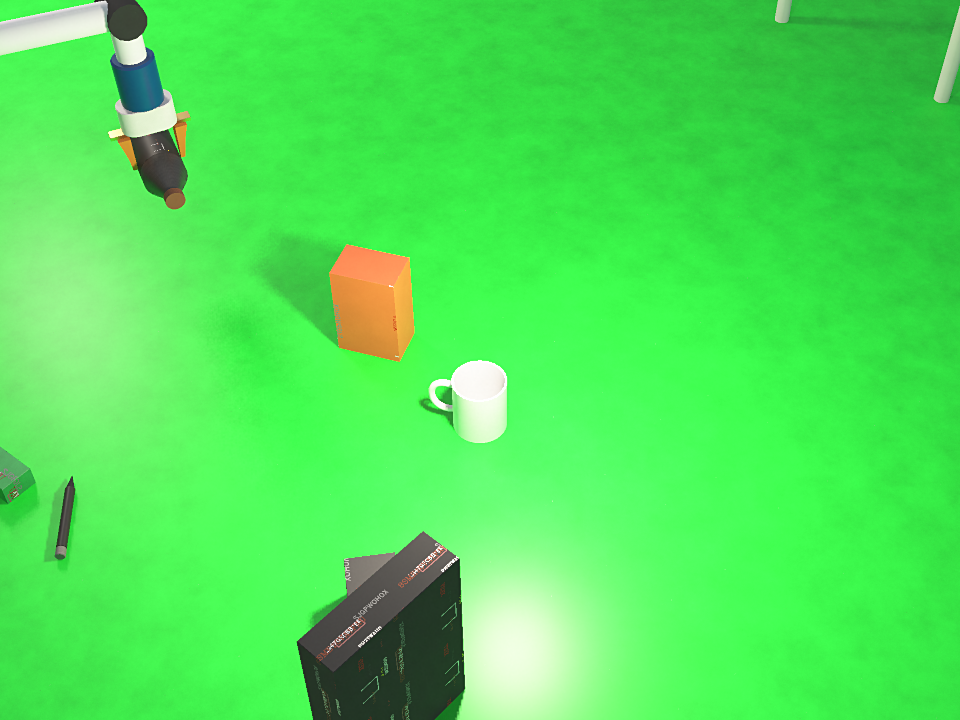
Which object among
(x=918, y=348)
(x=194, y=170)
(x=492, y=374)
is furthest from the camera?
(x=194, y=170)

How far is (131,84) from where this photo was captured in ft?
6.095

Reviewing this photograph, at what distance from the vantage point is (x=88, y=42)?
2.634 meters

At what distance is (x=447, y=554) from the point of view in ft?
4.657

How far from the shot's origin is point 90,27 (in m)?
1.775

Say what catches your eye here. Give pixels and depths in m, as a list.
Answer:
- marker (65, 521): 1.788 m
- box (373, 302): 1.930 m

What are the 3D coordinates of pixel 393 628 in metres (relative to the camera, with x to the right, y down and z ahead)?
(-0.091, 0.283, 1.377)

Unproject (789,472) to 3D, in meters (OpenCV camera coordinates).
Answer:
(0.438, 0.159, 1.849)

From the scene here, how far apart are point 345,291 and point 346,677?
2.385ft

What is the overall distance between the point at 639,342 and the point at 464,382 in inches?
12.03

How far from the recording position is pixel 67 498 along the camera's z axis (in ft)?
5.955

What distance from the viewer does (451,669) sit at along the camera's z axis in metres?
1.553

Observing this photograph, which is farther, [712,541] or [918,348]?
[918,348]

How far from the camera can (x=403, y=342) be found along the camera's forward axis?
200.3cm

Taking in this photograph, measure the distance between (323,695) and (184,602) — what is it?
1.295ft

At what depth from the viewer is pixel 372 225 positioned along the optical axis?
2.231m

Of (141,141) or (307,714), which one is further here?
(141,141)

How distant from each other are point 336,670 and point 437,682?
0.805 ft
